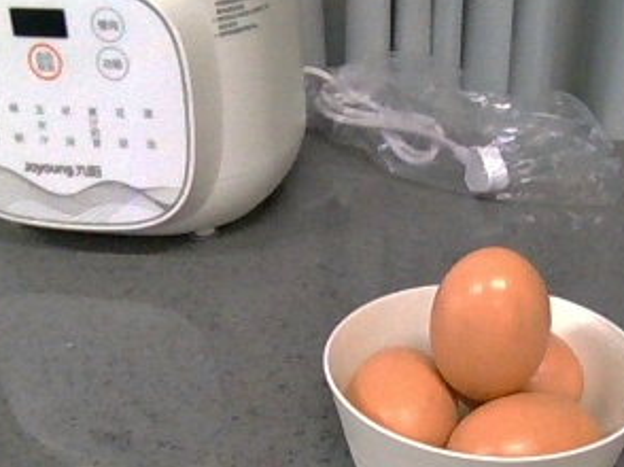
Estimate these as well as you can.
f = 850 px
egg visible = 1
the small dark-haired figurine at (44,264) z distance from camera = not in the image
